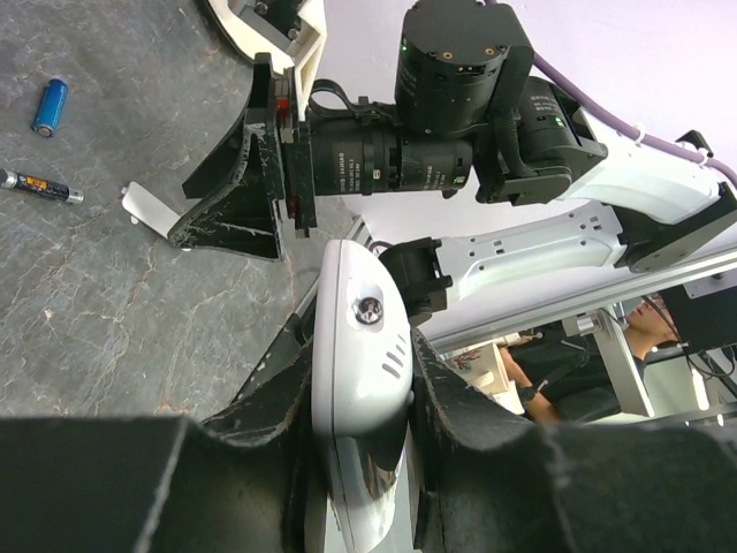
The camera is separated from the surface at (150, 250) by 31.8 cm.
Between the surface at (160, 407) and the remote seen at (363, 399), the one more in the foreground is the remote seen at (363, 399).
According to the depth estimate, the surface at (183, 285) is 33.8 cm from the camera.
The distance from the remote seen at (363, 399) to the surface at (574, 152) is 27.6 cm.
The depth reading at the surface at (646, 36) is 64.4 cm.
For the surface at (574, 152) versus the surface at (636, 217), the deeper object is the surface at (636, 217).
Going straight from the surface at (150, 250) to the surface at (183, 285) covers 3.6 cm.
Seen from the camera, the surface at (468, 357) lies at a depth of 83.7 cm.
